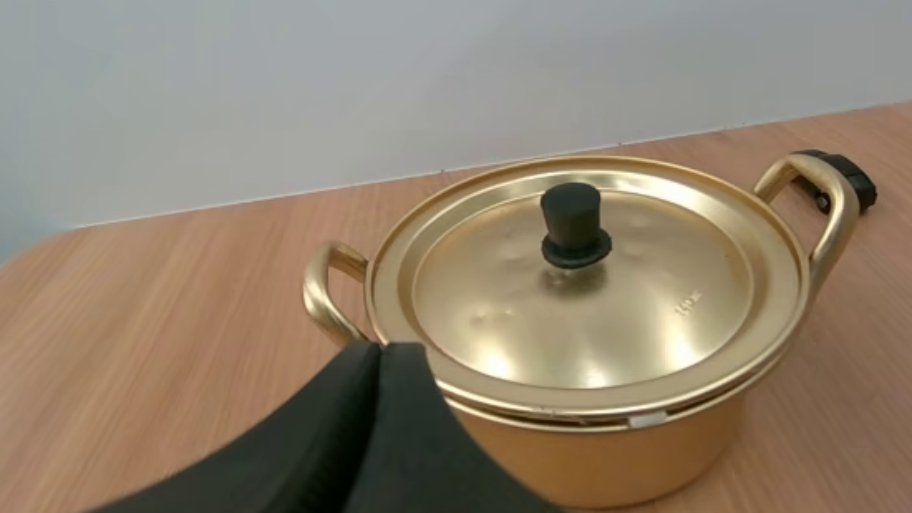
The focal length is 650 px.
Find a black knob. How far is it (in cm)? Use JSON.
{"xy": [574, 228], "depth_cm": 24.3}
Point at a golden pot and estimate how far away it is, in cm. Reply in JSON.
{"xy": [609, 449], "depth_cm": 20.0}
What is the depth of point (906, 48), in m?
0.466
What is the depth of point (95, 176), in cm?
49.4
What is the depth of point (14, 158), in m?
0.482
